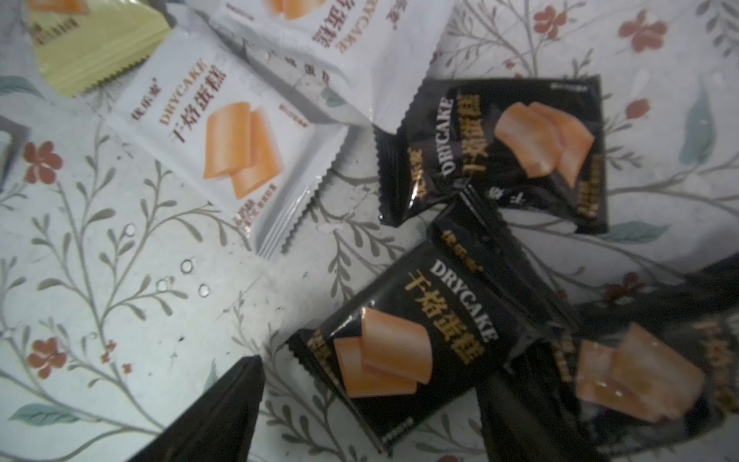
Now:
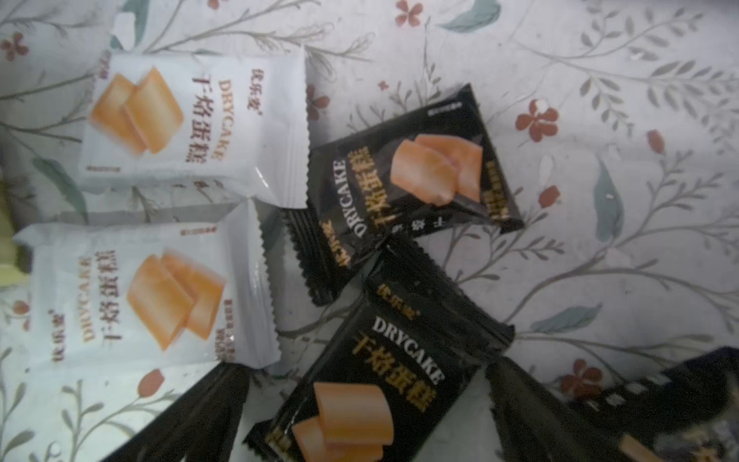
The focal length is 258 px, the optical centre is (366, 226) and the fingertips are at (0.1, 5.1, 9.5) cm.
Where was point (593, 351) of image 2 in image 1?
[648, 268]
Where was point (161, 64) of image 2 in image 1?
out of view
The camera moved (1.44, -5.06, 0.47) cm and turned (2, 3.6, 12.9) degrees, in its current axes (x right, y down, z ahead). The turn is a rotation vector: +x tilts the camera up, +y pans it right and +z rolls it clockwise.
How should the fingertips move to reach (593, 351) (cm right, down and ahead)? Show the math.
Match in image 1: (648, 268)
Lens distortion: small
Corrected for the turn = (648, 268) rotated by (-2, -3.6, -12.9) degrees = (618, 216)
Parallax in y = 216 - 351 = -135 px
Pixels from centre = 216 - 226 = -10 px
Depth = (focal length * move down - pixels from centre * move ahead) / parallax = (258 * (-5.06) - (-10) * 0.47) / (-135) = (-1305.48 - (-4.7)) / (-135) = -1300.78 / (-135) = 9.6 cm
Right of the camera: about 8.5 cm
Down from the camera: about 4.4 cm
From the fingertips = (right, down, depth) - fingertips = (8.5, 4.4, 9.6) - (0.1, 5.1, 9.5) = (8.4, -0.7, 0.1) cm
If I closed now, would that point be between the fingertips? no
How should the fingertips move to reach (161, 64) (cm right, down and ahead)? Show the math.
Match in image 1: out of view, so can't triangulate
Depth by eye: about 9.8 cm
Right of the camera: about -7.8 cm
Down from the camera: about -5.7 cm
From the fingertips = (right, down, depth) - fingertips = (-7.8, -5.7, 9.8) - (0.1, 5.1, 9.5) = (-7.9, -10.8, 0.3) cm
If I closed now, would that point be between the fingertips? no
